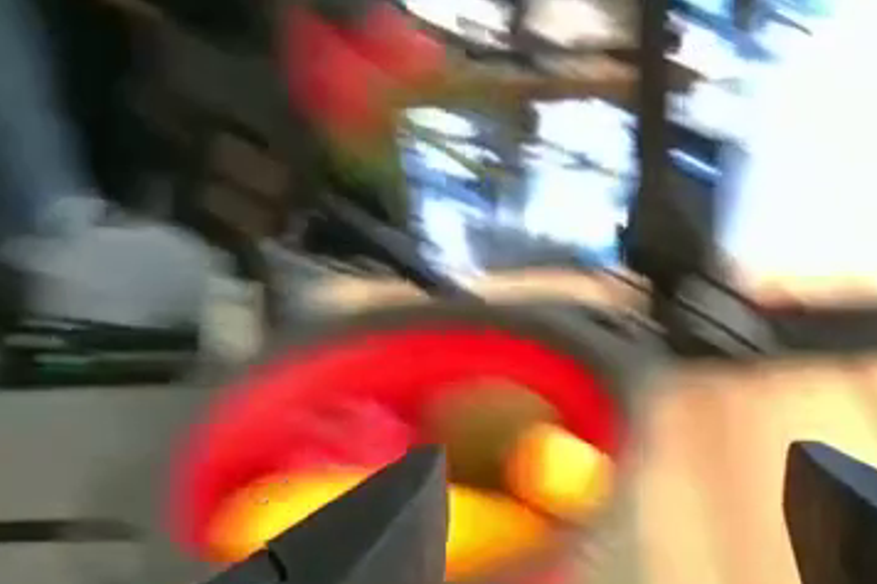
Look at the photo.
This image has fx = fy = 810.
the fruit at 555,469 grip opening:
1.5 in
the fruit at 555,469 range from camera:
11.0 in
